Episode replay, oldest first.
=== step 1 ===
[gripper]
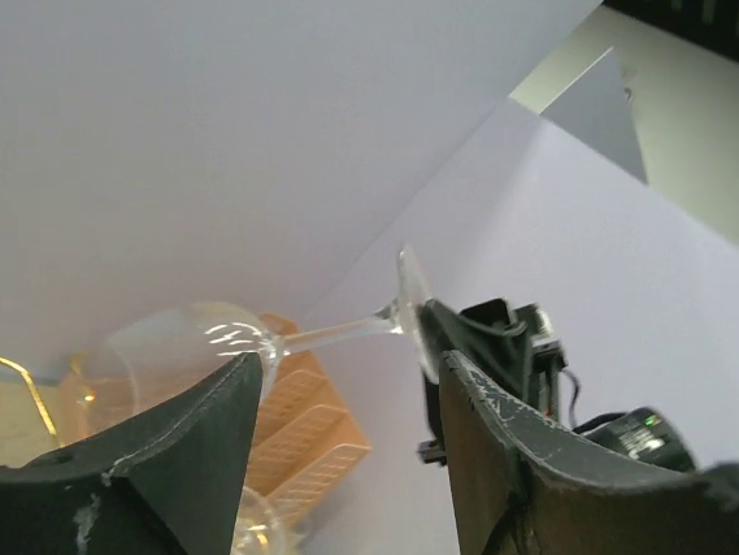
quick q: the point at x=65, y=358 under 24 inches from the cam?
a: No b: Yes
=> a
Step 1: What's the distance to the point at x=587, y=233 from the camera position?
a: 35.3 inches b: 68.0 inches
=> a
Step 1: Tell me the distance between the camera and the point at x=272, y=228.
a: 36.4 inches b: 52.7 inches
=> a
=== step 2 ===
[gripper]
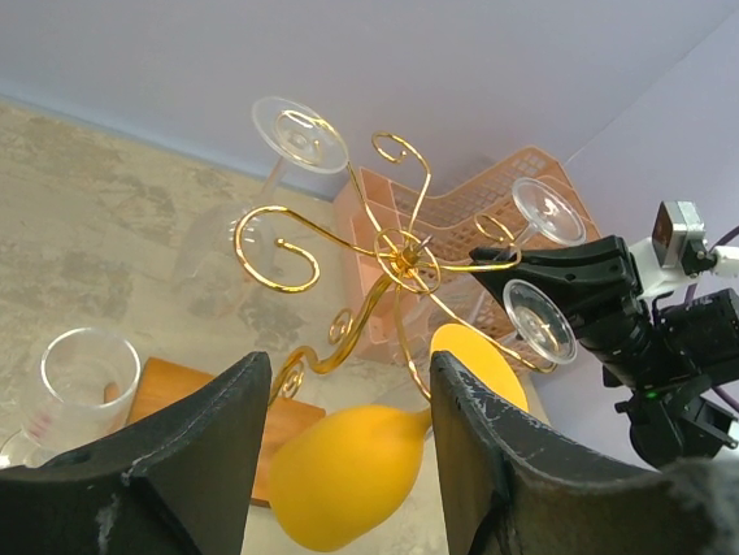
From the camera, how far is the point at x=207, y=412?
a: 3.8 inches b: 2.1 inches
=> a
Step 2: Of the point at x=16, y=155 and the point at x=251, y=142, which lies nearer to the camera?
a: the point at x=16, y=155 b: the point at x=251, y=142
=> a
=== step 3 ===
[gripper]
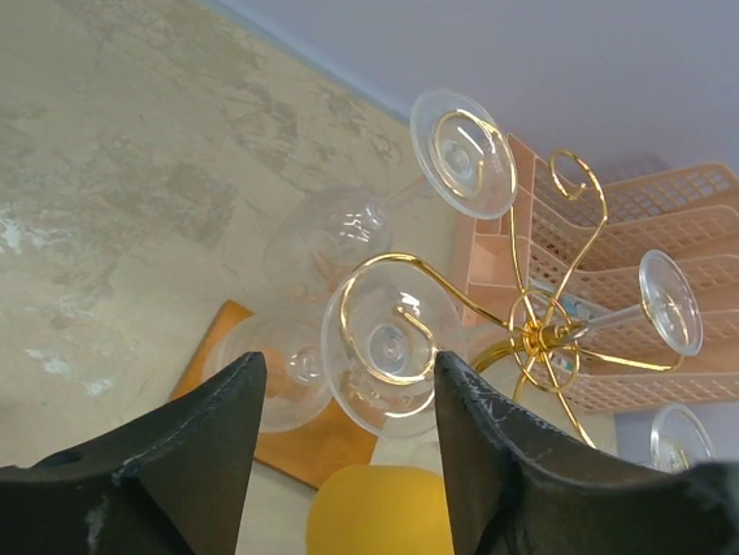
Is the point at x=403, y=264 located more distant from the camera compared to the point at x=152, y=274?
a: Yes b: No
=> b
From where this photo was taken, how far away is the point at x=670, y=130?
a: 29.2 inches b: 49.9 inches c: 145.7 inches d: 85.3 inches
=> a
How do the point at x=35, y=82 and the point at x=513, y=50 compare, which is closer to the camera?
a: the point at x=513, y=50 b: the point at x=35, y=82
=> b
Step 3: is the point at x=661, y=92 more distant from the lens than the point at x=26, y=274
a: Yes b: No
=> a
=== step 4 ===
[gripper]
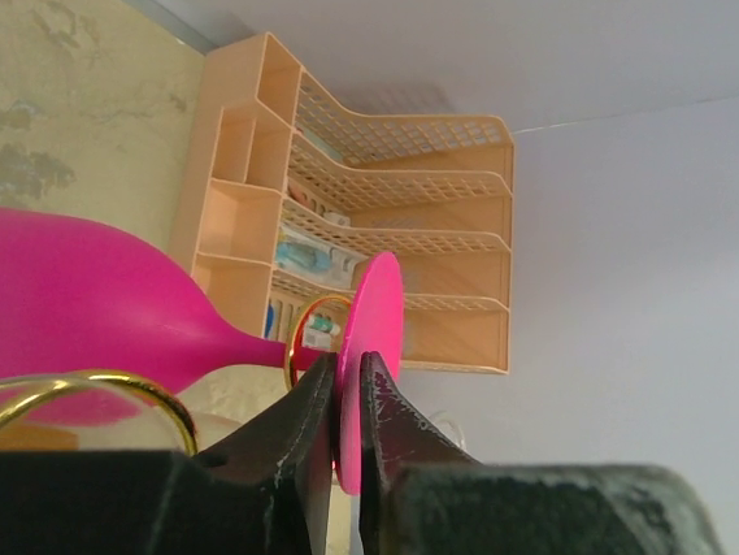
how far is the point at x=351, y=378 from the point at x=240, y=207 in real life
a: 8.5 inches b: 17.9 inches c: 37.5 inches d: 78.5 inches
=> b
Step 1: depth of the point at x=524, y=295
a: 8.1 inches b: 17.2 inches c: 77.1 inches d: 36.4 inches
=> d
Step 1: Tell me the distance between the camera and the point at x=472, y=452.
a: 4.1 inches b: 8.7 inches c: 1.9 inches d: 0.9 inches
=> a
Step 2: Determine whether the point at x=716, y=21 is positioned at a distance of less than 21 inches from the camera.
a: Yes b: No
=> b
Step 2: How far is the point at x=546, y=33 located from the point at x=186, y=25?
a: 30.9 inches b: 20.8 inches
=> b
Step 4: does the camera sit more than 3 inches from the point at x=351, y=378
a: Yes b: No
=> a
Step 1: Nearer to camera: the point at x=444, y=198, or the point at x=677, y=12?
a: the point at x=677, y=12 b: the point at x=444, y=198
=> b
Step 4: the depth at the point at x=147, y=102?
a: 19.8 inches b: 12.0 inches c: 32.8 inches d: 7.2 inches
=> a
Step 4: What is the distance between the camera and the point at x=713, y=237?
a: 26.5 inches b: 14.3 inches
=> a
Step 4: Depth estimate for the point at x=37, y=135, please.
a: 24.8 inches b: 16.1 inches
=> b
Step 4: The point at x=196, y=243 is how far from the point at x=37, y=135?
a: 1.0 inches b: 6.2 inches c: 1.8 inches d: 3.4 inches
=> b
